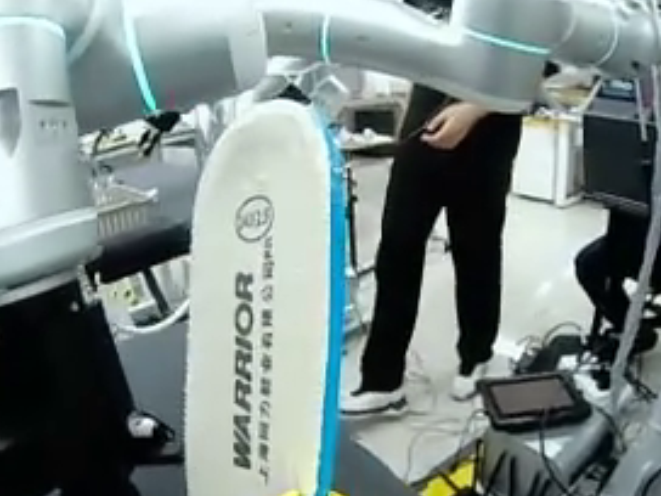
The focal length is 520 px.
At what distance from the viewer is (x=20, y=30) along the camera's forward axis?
198 mm

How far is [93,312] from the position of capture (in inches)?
9.97

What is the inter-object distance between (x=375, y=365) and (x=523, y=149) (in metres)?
2.912

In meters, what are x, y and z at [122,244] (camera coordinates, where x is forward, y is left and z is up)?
(1.253, 0.534, 0.019)

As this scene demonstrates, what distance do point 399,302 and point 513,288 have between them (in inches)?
46.53

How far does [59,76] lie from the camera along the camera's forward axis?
8.87 inches

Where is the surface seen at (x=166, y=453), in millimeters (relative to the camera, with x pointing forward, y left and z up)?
(263, 93, -114)

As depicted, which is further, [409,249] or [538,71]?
[409,249]

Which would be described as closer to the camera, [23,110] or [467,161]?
[23,110]

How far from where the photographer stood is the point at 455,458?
1434 millimetres

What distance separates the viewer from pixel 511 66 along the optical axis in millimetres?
532

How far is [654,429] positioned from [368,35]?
0.992m

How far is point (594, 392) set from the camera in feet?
3.735

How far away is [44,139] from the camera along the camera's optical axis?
21.3 centimetres

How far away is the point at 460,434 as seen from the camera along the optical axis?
158.7cm

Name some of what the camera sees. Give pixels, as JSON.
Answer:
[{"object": "insole", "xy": [266, 312]}]

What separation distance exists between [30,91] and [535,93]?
537 mm

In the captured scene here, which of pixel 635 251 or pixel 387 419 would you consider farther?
pixel 387 419
